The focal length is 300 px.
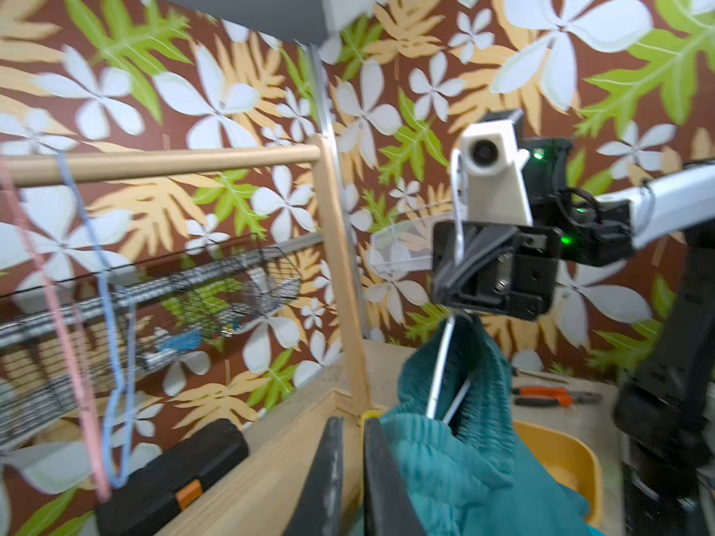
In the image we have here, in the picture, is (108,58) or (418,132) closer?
(108,58)

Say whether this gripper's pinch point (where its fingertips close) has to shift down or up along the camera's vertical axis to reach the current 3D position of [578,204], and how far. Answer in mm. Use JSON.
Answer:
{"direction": "up", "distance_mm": 111}

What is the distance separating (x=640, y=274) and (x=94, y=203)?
1.074m

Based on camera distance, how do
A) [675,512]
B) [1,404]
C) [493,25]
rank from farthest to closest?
[493,25] > [1,404] > [675,512]

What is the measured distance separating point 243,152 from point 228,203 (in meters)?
0.365

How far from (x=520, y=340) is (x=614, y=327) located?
202 mm

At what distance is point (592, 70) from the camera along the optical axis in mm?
577

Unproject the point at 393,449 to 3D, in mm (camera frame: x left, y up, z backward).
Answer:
(-17, -81, -145)

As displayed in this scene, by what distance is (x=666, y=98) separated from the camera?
53.0cm

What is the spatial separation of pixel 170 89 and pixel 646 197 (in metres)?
0.834

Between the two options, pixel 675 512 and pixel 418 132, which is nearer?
pixel 675 512

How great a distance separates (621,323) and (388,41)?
857mm

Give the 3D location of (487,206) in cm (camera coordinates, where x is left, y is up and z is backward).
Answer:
(-11.1, 4.9, -25.8)

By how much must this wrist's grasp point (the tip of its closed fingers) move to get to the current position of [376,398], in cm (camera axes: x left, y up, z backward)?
(-4.8, -25.9, -66.8)

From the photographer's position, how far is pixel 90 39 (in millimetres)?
541

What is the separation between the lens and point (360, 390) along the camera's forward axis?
2.103 ft

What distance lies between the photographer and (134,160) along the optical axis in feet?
1.077

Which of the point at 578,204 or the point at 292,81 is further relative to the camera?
the point at 292,81

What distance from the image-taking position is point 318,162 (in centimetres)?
54.3

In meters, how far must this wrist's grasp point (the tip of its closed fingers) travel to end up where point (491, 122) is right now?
0.220

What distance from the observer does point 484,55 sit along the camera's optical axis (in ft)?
2.224

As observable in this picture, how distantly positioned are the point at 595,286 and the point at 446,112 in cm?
51.6

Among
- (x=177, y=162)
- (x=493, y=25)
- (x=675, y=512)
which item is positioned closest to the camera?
(x=177, y=162)

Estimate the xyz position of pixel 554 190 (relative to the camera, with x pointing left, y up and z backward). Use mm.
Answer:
(-189, 70, -291)

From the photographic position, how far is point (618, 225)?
0.299 m

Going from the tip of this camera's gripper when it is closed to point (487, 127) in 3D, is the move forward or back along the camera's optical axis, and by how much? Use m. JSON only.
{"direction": "forward", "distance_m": 0.123}

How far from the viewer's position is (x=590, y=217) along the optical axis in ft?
1.004
